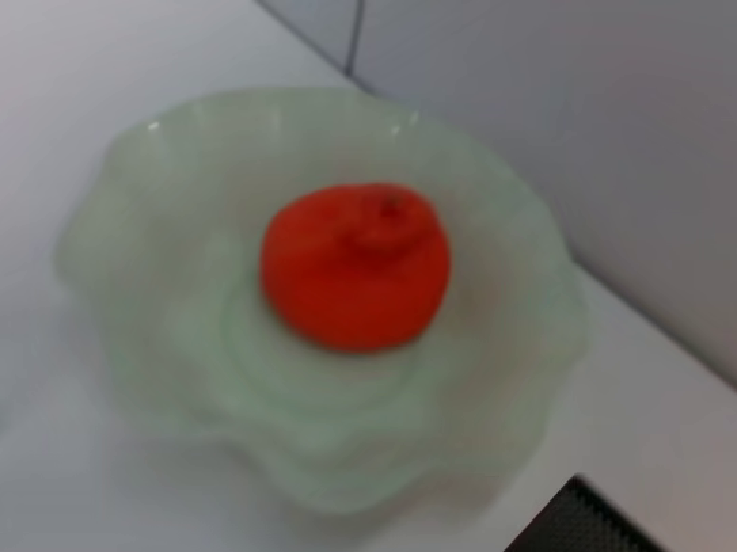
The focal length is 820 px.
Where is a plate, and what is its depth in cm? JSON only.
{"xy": [120, 178], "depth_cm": 34.4}
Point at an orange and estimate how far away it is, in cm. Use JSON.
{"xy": [356, 266], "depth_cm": 34.7}
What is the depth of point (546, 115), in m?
0.41
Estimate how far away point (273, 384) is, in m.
0.36
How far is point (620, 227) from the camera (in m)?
0.41
